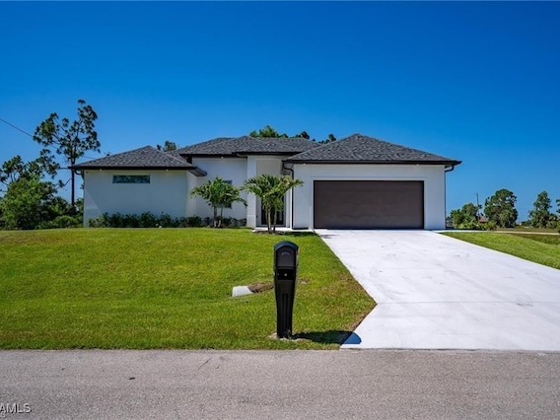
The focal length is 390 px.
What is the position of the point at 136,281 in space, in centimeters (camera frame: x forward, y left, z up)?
(968, 354, -176)

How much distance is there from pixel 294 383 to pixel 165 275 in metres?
6.82

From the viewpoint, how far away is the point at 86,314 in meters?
6.82

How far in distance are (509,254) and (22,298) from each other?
13422mm

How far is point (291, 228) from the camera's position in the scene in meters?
18.6

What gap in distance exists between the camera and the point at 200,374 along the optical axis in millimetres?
4145

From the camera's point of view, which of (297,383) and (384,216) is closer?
(297,383)

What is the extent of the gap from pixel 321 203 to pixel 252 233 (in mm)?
4220

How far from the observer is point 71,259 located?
11.3m

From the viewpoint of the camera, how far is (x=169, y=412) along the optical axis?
336 centimetres

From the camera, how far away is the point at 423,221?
18721 millimetres

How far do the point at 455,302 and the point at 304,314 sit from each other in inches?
117

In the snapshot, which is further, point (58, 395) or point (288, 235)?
point (288, 235)

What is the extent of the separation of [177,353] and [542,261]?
10.9 meters

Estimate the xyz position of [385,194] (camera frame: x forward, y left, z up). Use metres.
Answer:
(18.73, -5.05, 0.73)

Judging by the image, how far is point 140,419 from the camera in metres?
3.26

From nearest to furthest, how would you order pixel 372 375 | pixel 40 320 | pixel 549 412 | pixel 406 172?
pixel 549 412 < pixel 372 375 < pixel 40 320 < pixel 406 172

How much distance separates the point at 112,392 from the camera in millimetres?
3731

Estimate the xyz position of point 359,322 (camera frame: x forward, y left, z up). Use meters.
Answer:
(6.05, -1.22, -1.74)

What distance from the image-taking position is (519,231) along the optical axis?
23.1 meters

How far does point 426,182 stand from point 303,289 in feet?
41.8

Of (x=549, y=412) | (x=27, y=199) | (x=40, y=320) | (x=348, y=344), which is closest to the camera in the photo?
(x=549, y=412)

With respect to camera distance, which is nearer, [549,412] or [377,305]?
[549,412]
